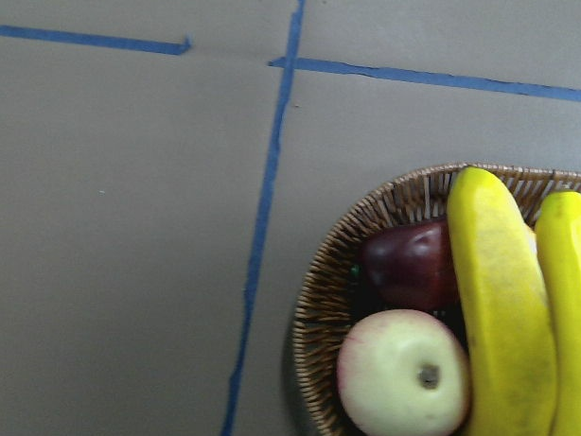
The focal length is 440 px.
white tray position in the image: not visible
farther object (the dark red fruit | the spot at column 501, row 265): dark red fruit
